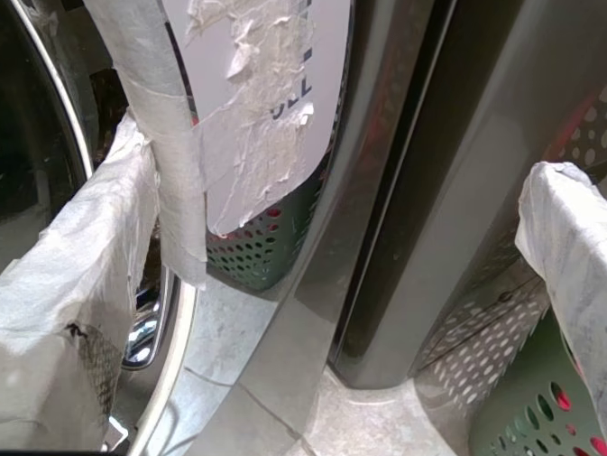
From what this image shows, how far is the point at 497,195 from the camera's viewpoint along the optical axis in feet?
1.176

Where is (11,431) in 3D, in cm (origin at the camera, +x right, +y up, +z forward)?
(-3.3, -2.3, 6.7)

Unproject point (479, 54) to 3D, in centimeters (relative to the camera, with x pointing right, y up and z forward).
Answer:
(7.3, 7.3, 24.6)

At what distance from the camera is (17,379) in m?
0.072

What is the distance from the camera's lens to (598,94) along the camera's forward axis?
0.315 m

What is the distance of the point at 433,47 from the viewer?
0.801 feet

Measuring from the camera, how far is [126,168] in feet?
0.376

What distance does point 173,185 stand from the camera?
13.5 cm

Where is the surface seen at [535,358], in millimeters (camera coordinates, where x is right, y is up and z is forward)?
(159, -90, 413)

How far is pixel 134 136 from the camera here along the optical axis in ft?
0.417

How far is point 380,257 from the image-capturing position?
386 millimetres

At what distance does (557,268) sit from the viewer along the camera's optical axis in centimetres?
11.5
